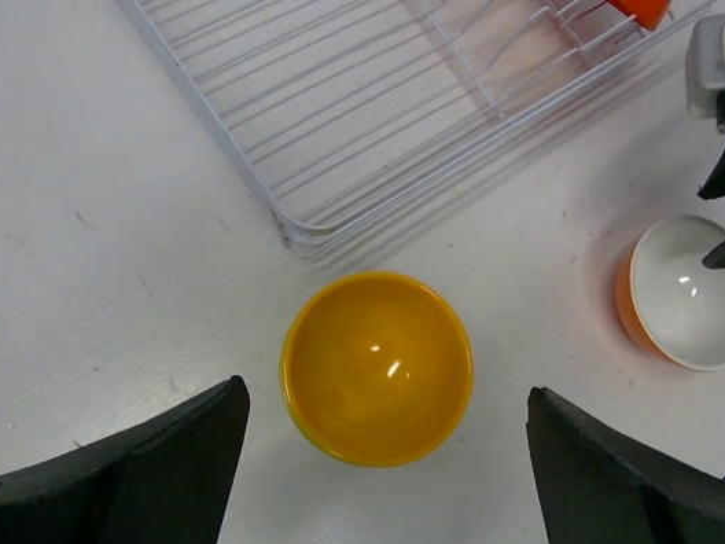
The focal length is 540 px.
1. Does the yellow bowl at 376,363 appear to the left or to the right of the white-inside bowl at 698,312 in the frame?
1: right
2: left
2
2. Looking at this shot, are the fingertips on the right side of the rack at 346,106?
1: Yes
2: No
1
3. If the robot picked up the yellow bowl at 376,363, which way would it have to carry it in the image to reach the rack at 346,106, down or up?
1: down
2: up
2
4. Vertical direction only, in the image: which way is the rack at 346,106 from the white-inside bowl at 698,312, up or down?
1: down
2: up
2
